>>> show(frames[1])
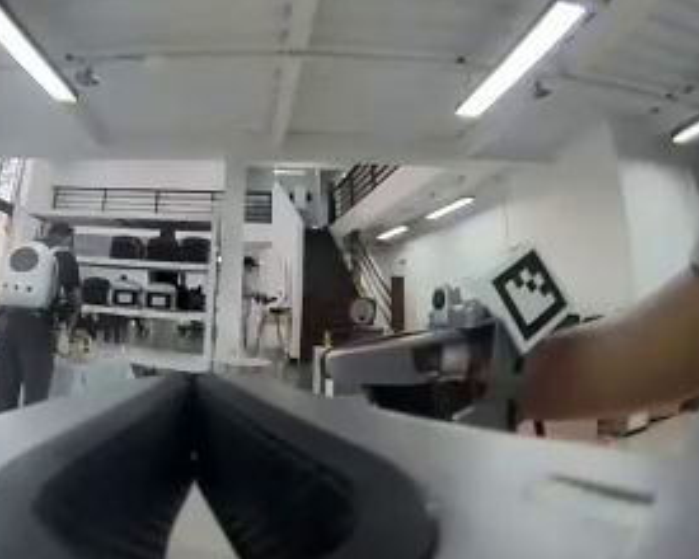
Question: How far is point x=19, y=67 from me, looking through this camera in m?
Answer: Approximately 1.9 metres

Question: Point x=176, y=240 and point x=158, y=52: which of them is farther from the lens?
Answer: Point x=176, y=240

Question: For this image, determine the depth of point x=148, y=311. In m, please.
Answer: Approximately 2.9 metres

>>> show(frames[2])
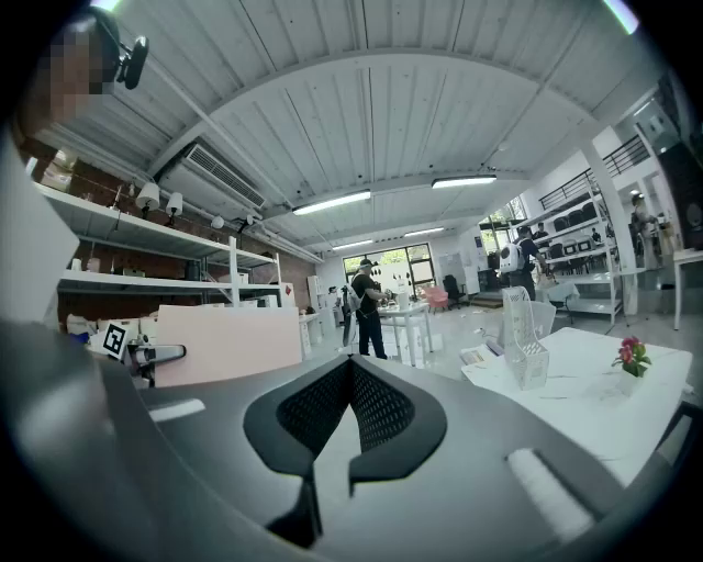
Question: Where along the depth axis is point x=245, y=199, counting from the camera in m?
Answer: Approximately 2.0 metres

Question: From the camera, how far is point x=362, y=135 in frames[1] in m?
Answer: Approximately 4.0 metres

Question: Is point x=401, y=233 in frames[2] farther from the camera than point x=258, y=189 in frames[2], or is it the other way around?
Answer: Point x=401, y=233 in frames[2]

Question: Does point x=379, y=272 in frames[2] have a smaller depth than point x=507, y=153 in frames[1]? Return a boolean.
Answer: False

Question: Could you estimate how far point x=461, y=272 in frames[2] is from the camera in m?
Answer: Approximately 5.1 metres

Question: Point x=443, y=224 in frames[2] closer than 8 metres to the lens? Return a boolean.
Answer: True

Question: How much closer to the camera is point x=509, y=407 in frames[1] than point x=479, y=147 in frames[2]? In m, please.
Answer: 1.4 metres

